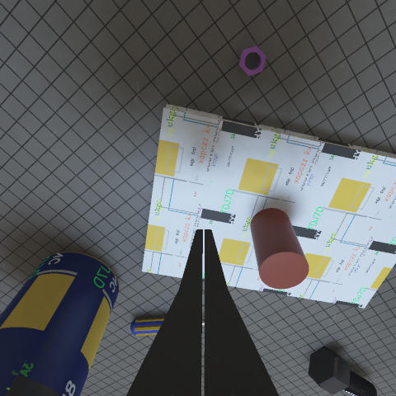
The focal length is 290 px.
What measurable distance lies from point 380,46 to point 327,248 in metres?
0.129

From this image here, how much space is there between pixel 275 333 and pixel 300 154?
0.600 feet

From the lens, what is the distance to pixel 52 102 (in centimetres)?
17.4

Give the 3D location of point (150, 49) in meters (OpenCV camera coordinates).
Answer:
(-0.026, -0.081, 0.158)

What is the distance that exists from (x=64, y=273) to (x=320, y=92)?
0.668 feet

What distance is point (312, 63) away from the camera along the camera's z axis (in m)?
0.156

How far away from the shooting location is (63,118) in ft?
0.587

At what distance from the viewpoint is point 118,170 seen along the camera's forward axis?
0.194 meters

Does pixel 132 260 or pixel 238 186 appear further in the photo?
pixel 132 260

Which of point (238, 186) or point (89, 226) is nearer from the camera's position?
point (238, 186)

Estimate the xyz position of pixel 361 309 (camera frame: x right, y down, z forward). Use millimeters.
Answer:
(145, 99, 247)

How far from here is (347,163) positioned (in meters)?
0.170

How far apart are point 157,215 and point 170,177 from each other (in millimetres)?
30

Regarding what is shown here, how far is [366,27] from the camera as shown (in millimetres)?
147

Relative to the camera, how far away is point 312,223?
7.58 inches

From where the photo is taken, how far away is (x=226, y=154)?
17.2 cm
